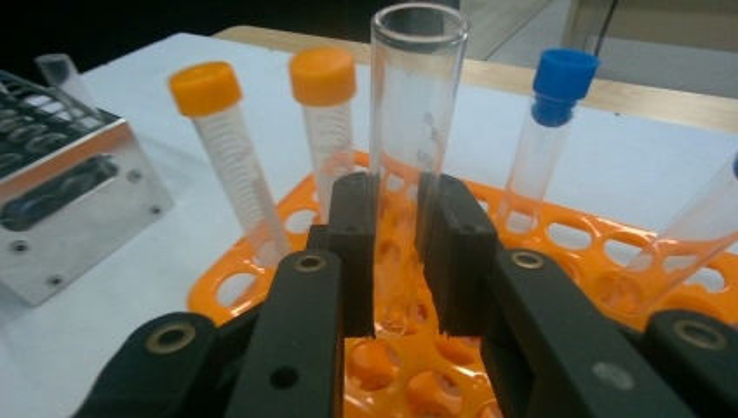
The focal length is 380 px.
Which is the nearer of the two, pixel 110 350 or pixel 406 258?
pixel 406 258

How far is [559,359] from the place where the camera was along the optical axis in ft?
0.164

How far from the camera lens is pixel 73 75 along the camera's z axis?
216 millimetres

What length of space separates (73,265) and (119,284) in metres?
0.032

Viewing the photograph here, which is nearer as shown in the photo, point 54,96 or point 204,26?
point 54,96

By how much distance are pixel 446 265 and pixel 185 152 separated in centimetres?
31.6

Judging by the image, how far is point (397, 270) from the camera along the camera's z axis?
8.9cm

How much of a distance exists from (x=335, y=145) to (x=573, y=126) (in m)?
0.247

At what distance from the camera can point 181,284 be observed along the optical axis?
8.90 inches

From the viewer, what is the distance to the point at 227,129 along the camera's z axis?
129mm

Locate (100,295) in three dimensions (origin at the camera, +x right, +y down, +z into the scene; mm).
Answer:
(-162, 52, 226)

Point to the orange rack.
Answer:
(557,253)

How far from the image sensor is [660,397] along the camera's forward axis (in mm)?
44

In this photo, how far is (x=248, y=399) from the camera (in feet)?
0.147

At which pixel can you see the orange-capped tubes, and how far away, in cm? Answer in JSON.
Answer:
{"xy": [326, 131], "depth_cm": 12.9}

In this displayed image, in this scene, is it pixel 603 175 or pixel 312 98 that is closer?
pixel 312 98

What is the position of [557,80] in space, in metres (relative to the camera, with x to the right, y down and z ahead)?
(0.055, -0.037, 0.109)

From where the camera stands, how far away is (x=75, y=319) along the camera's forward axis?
0.215 meters

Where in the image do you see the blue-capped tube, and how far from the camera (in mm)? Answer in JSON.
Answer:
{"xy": [549, 131], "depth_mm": 120}

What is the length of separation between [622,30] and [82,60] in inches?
59.92
